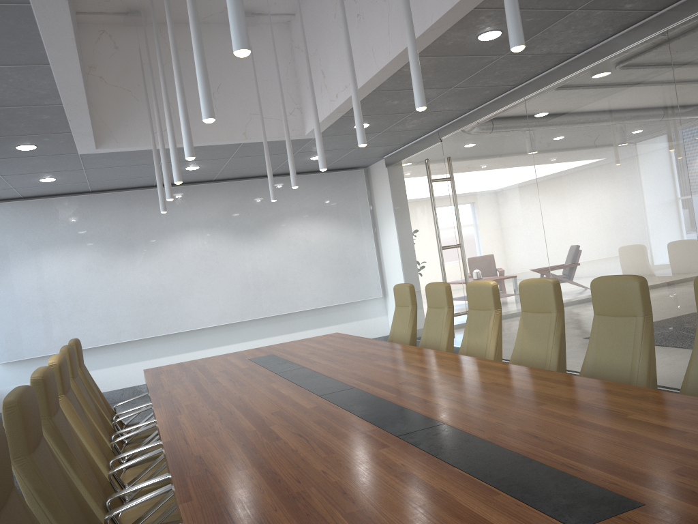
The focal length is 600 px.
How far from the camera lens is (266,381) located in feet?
15.9

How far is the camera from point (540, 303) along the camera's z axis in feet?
15.1

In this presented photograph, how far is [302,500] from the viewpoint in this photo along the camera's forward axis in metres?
2.25

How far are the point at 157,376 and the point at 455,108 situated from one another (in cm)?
488

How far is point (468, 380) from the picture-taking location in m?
3.82

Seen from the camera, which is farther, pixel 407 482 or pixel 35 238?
pixel 35 238

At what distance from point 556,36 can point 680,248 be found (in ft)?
7.29

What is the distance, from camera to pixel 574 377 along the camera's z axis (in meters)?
3.49

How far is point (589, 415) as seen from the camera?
9.05ft

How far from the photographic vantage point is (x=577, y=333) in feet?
22.5

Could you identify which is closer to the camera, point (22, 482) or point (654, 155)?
point (22, 482)

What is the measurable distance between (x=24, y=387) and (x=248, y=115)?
5648mm

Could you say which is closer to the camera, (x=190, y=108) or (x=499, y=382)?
(x=499, y=382)

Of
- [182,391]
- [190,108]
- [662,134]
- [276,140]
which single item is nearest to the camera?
[182,391]

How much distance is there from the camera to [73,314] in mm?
9698

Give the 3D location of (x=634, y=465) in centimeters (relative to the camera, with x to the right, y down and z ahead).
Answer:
(100, 71, 212)

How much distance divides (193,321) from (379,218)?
392 cm

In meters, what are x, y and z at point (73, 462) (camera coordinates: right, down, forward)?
(-1.49, 1.08, 3.27)

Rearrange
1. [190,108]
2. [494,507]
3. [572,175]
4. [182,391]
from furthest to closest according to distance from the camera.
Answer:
1. [190,108]
2. [572,175]
3. [182,391]
4. [494,507]

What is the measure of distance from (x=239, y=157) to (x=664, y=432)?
7527 millimetres

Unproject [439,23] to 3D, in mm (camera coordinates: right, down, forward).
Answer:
(715, -1872, 4751)

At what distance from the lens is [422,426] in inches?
117

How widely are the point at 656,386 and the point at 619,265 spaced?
108 inches
